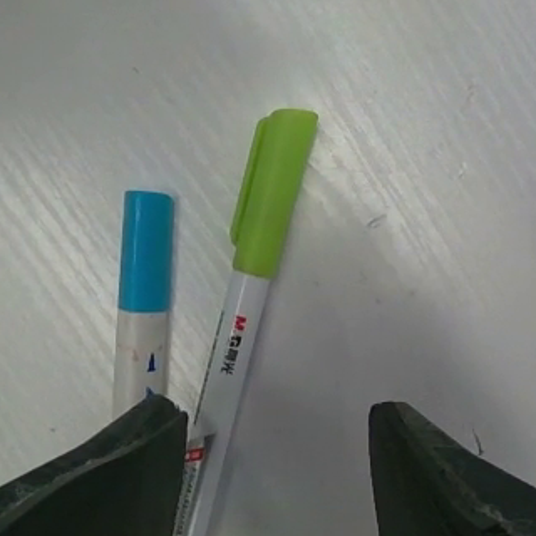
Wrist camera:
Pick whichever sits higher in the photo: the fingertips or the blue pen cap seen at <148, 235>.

the blue pen cap seen at <148, 235>

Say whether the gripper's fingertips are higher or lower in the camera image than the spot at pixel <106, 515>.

higher

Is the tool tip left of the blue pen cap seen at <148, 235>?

no

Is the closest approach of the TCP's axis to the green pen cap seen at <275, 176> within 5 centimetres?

yes

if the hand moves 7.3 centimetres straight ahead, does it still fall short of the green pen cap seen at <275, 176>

no

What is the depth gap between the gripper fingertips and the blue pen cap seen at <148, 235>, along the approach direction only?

4.2 centimetres

